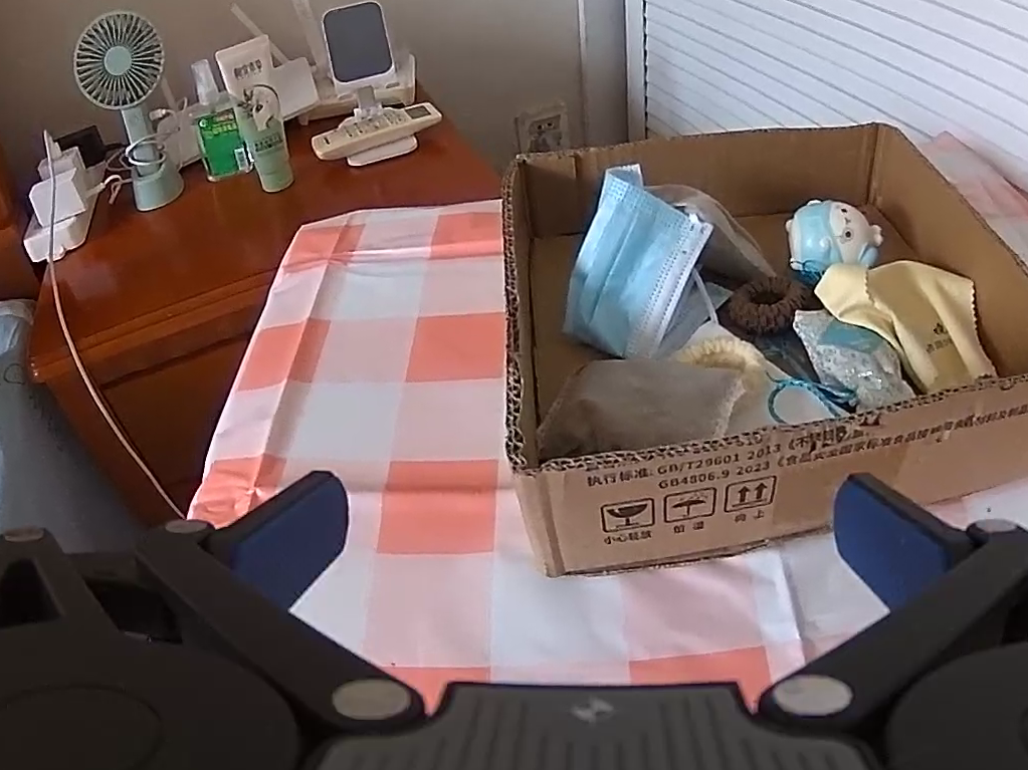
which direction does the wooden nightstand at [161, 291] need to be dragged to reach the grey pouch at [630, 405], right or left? Right
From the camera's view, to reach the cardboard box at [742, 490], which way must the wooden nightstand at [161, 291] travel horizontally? Right
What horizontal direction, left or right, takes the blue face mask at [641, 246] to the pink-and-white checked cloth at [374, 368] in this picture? Left
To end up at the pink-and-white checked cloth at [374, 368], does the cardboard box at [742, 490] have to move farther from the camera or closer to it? Farther
